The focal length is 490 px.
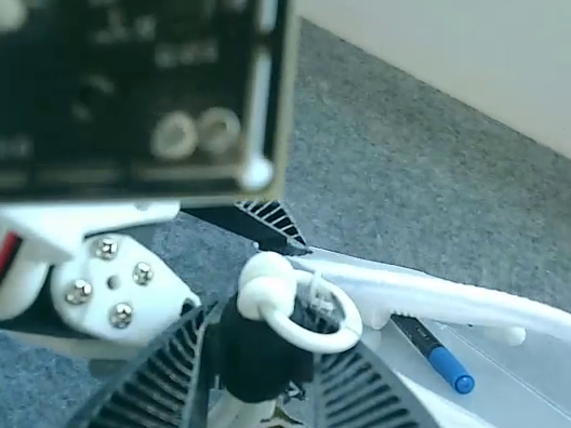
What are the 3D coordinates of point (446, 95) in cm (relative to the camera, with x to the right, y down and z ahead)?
(17.0, -12.5, 51.7)

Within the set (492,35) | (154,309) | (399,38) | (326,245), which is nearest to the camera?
(154,309)

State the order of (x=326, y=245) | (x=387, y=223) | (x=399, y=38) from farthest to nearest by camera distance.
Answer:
(x=399, y=38) → (x=387, y=223) → (x=326, y=245)

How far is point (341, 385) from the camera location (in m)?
0.091

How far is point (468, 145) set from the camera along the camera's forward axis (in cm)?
47.5

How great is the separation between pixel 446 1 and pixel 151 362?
1.569 feet

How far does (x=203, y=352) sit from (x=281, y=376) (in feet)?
0.058

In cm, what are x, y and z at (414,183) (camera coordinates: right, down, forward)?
(11.2, -2.7, 42.2)

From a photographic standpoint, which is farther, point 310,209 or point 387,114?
point 387,114

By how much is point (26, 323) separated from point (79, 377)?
16.7cm

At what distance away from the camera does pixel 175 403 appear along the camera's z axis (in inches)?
3.44

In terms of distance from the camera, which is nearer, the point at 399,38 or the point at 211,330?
the point at 211,330

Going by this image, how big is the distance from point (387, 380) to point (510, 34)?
0.467 m

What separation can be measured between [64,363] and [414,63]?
1.442 ft

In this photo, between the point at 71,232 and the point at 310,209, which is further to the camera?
the point at 310,209

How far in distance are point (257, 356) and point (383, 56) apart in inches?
19.28

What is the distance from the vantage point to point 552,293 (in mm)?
383

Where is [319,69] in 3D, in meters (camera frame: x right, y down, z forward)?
(0.034, -0.144, 0.489)

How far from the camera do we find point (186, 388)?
0.091 m

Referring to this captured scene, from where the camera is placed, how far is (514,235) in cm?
41.3

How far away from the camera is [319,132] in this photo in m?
0.431

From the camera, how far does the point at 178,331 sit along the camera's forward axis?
0.344ft

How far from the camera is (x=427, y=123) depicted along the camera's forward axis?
1.572ft
